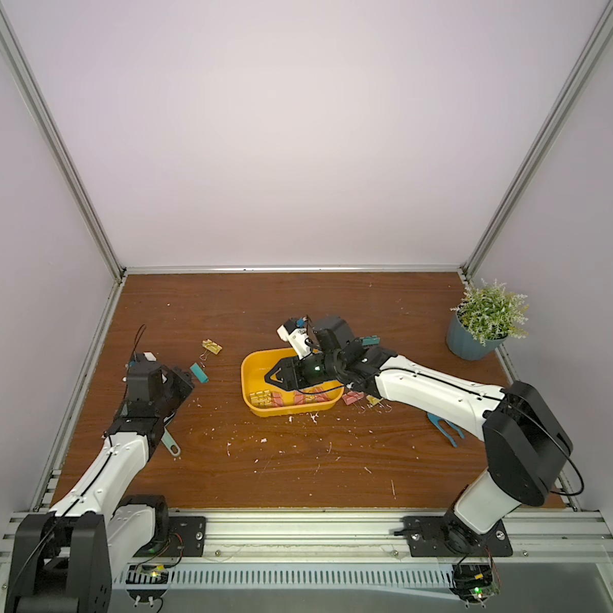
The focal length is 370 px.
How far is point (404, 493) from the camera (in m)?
0.795
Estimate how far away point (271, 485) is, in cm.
81.6
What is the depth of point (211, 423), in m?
0.906
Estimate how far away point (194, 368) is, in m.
0.917
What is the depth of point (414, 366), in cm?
58.6
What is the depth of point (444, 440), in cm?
86.4
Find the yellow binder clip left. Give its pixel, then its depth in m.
(209, 347), 1.026 m
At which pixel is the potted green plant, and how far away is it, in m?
(488, 313), 0.902 m
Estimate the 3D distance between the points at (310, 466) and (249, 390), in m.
0.238
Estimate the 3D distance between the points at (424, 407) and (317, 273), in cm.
74.8
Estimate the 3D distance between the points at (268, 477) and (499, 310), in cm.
67.3
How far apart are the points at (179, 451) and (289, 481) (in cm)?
26.0
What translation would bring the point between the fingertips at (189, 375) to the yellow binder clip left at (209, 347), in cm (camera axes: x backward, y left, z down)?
-13.2, -2.7, -5.2
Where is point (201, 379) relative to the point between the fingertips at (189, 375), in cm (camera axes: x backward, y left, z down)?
-1.2, -2.6, 1.4
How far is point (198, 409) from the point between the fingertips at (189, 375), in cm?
10.4
